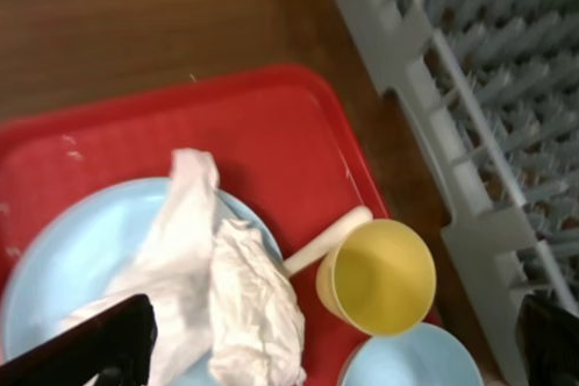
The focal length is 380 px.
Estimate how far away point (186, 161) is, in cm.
27.3
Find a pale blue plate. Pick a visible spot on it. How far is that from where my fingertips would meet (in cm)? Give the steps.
Where the fingertips would meet: pixel (335, 314), depth ≈ 9.5 cm
Pale blue plate: pixel (420, 359), depth ≈ 31.7 cm
Forward = object depth - fingertip depth = 31.7 - 9.5 = 22.2 cm
Right of the fingertips ≈ 6.9 cm
Down from the fingertips ≈ 11.7 cm
Total distance = √(forward² + right² + down²) = √(22.2² + 6.9² + 11.7²) = 26.0 cm
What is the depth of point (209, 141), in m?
0.329
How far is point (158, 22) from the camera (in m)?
0.353
